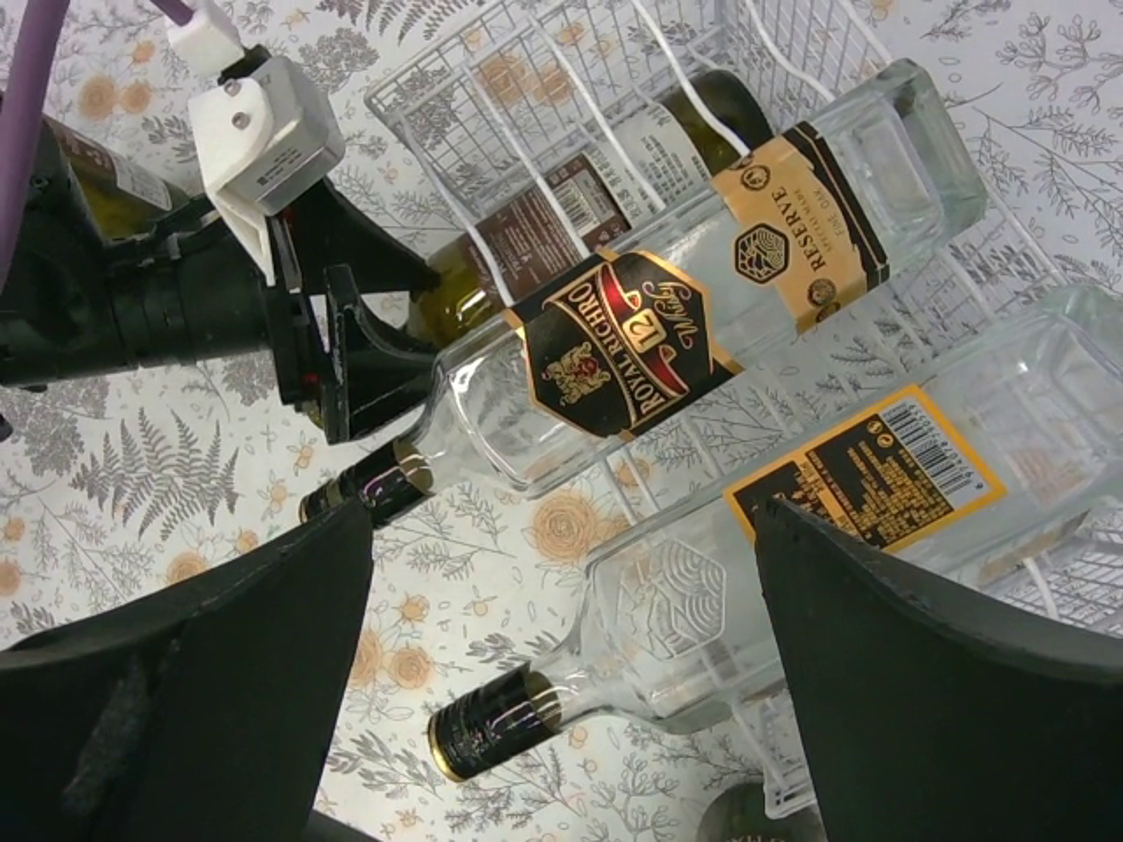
As seen in the frame, should the brown label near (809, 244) be carried up or down to reach the rack near (536, 83)?
[1] up
[2] down

1

Is the brown label more than 9 centimeters wide from edge to edge?
[1] No
[2] Yes

1

The rack near (536, 83) is where the brown label needs to go. Does it have to move closer to the camera or farther from the camera?
[1] closer
[2] farther

2

Should the brown label be slid right or left to be centred horizontally, assuming the camera doesn't move?
[1] left
[2] right

1

If the rack near (536, 83) were picked up and set down at the brown label, which way would it have moved across the image: left or right?
[1] right
[2] left

1

camera frame: the location of the rack near (536, 83) relative to the wine bottle near (672, 144), as left/right, up/down, forward/back distances?
[1] right: 7 centimeters; down: 10 centimeters; forward: 14 centimeters
[2] left: 7 centimeters; up: 10 centimeters; forward: 14 centimeters
[3] right: 7 centimeters; up: 10 centimeters; forward: 14 centimeters
[4] left: 7 centimeters; down: 10 centimeters; forward: 14 centimeters

2

